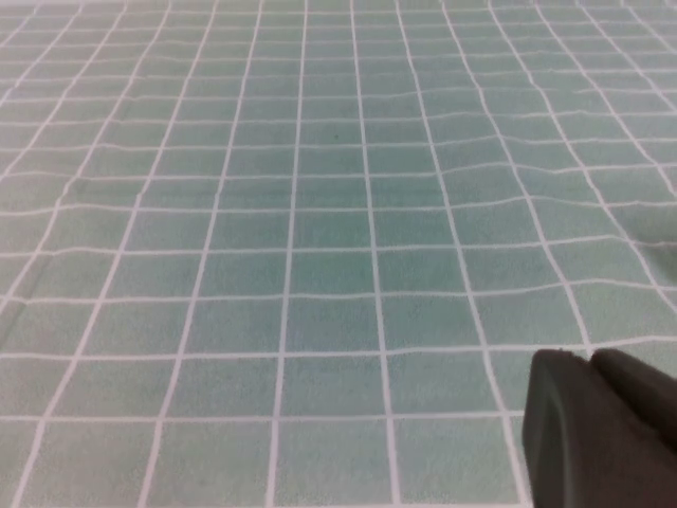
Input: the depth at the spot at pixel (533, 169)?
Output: About 376 mm
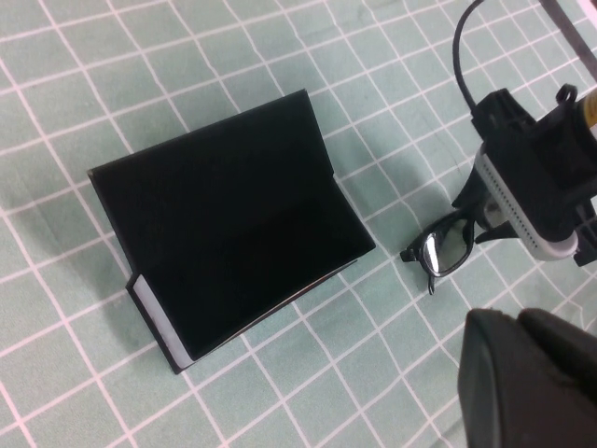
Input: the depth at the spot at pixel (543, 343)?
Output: About 95 mm
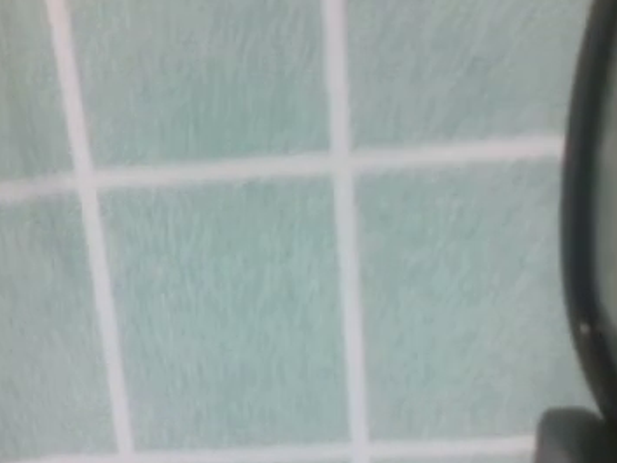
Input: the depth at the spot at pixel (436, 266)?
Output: About 171 mm
